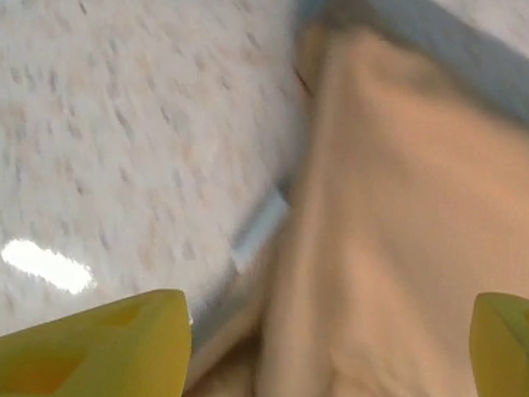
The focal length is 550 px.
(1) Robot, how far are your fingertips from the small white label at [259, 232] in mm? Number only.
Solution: 75
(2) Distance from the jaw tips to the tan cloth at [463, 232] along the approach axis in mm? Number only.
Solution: 72
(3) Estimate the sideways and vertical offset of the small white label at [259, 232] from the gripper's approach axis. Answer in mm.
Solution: 21 left / 33 down
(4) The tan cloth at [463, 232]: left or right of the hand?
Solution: right
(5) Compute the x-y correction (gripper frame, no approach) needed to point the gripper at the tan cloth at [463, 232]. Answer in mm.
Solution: 42 right / 38 down
